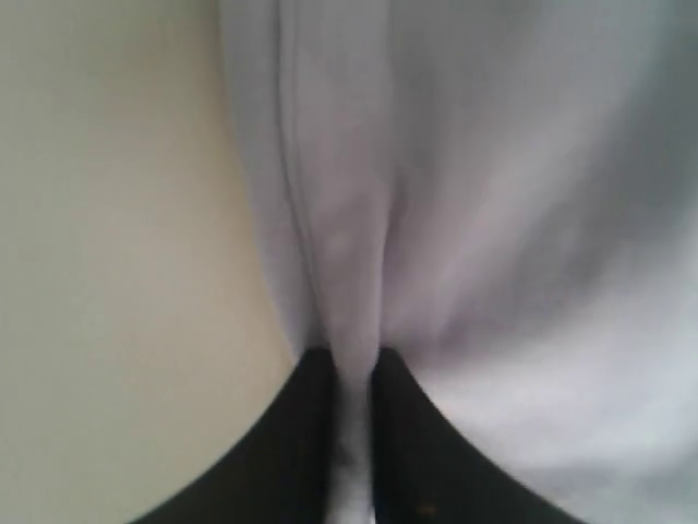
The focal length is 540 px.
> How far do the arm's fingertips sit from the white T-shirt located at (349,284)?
1.0 inches away.
